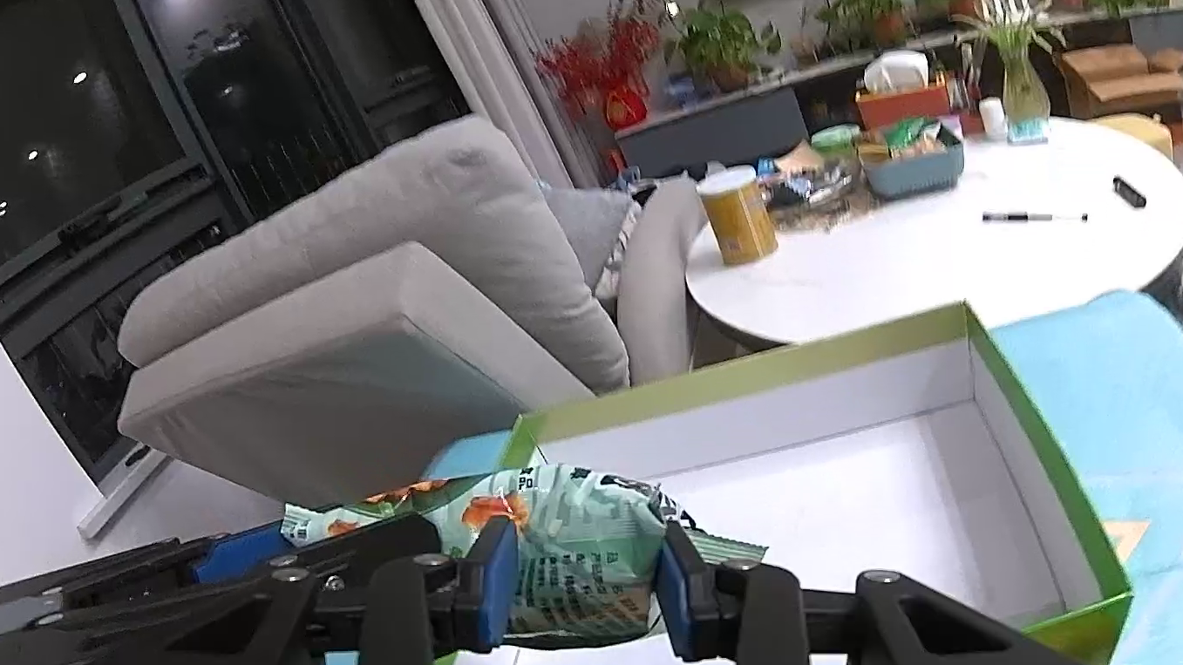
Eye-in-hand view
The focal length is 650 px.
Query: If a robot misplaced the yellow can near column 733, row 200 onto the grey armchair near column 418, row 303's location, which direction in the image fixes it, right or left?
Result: Right
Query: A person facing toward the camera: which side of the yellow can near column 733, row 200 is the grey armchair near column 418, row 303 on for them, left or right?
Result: Right
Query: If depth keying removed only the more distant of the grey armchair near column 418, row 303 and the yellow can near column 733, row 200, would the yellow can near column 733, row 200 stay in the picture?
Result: No
